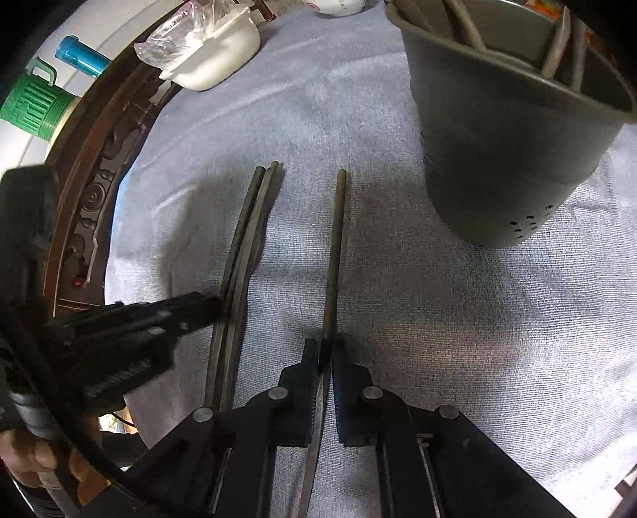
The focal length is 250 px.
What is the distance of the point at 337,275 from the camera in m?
0.13

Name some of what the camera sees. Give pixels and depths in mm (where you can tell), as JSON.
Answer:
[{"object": "dark grey utensil holder", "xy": [501, 132]}, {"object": "bowl", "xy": [334, 4]}, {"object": "white dish", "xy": [215, 52]}, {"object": "single chopstick", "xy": [334, 247], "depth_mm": 132}, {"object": "blue container", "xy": [82, 55]}]

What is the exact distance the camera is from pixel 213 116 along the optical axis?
229 millimetres

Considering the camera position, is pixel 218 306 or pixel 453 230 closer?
pixel 453 230

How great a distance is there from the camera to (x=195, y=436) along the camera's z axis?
55 millimetres

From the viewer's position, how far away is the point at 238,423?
0.07 metres

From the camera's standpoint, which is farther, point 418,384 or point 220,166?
point 220,166

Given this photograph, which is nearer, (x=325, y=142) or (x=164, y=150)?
(x=325, y=142)

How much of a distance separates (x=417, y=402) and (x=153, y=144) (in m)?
0.50

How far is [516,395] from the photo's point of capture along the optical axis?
8.1cm

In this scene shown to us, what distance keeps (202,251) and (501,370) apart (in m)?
0.21

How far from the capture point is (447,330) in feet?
0.34

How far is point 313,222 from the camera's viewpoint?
141 mm

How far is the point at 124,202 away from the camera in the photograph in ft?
0.99

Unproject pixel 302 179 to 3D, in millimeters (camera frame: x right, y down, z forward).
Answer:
(-13, -66, 150)

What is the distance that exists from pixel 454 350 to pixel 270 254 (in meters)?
0.12

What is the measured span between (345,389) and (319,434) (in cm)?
5.6

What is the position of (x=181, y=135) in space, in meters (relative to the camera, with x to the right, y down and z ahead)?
(-0.199, -0.204, 0.257)
